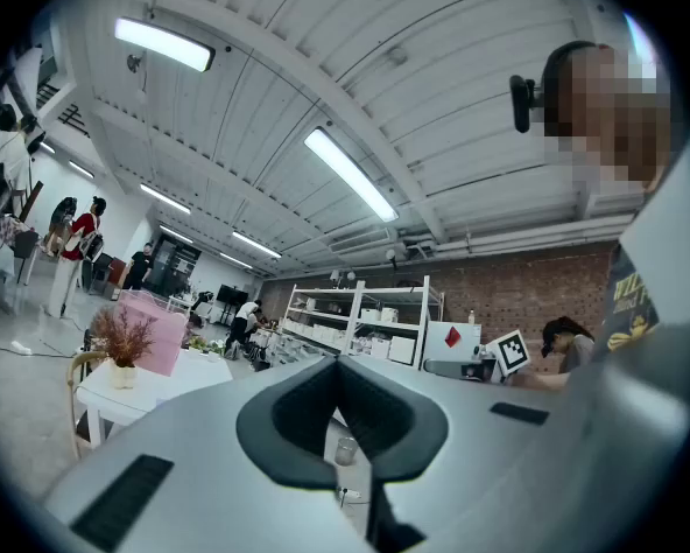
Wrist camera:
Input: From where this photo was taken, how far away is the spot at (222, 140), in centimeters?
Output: 155.1 cm
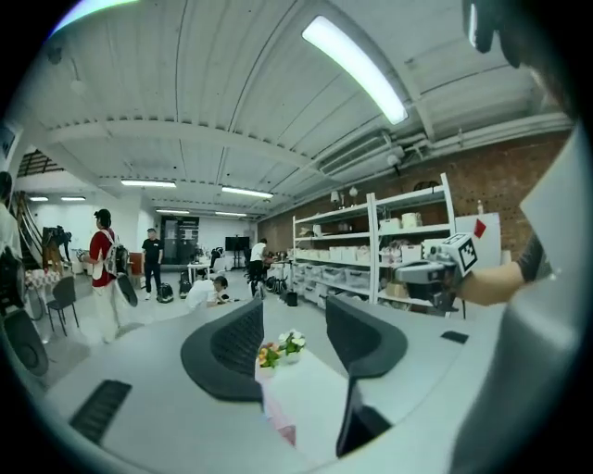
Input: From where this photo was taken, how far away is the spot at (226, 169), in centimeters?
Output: 265.7 cm
